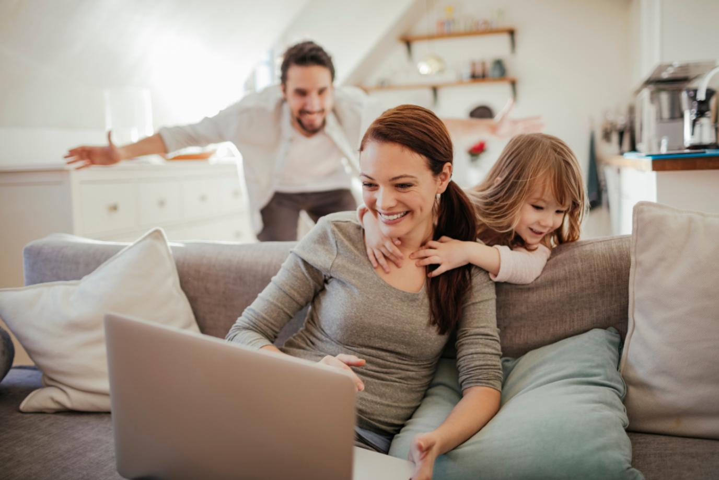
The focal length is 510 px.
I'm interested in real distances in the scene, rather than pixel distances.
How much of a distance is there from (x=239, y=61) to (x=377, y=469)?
4006 millimetres

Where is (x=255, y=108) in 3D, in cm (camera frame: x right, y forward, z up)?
(-43, 211, 55)

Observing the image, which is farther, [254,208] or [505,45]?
[505,45]

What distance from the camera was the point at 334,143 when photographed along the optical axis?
2.26 m

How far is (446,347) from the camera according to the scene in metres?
1.22

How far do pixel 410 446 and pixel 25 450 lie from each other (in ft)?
2.73

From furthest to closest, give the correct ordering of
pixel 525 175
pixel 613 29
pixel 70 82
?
pixel 613 29, pixel 70 82, pixel 525 175

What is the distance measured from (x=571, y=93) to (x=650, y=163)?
3125mm

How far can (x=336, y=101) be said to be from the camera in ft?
7.20

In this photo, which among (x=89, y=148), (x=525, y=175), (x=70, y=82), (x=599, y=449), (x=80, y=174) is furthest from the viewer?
(x=70, y=82)

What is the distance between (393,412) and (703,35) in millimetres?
3116

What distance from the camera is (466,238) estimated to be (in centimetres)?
112

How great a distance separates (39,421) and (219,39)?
313 centimetres

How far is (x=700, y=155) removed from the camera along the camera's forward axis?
1676 mm

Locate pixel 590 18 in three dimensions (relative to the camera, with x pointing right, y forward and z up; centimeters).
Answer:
(204, 446, 195)

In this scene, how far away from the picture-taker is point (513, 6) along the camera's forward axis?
15.2ft

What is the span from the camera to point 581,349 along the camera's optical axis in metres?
1.05

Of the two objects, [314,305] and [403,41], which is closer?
[314,305]

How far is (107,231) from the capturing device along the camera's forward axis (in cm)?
243

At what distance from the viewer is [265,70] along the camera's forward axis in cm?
482

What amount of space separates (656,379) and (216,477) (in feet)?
2.75

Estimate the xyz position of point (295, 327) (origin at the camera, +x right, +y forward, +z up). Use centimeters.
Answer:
(-16, 130, -23)

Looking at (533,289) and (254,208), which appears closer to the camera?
(533,289)
